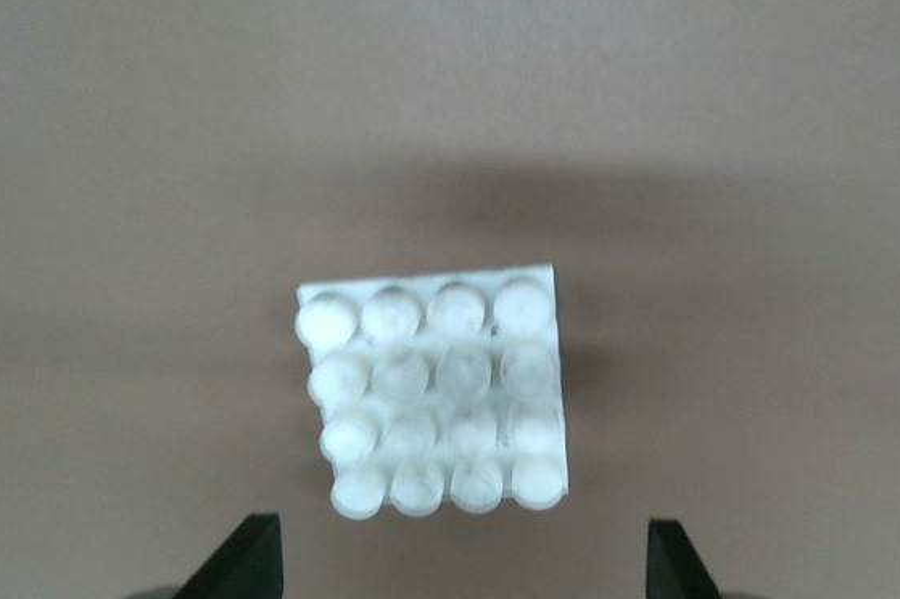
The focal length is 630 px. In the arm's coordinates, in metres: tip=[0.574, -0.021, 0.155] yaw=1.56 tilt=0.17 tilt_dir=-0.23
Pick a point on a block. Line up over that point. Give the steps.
Block: at (433, 387)
Where the gripper would land: (497, 336)
Error right in the image: about -0.034 m
Error up in the image: about -0.027 m
Image right, in the arm's axes = (cos(yaw), sin(yaw)) = (cos(1.56), sin(1.56)) = (0.011, 1.000)
Image up, in the arm's axes = (-sin(yaw), cos(yaw)) = (-1.000, 0.011)
Move = error right * image right + error up * image up = -0.034 * (0.011, 1.000) + (-0.027) * (-1.000, 0.011) = (0.027, -0.034) m
New position = tip + move = (0.574, -0.021) + (0.027, -0.034) = (0.601, -0.055) m
Distance to move = sqrt(0.027^2 + (-0.034)^2) = 0.043 m
Lined up already (within 0.02 m)? 0.043 >= 0.02, so no
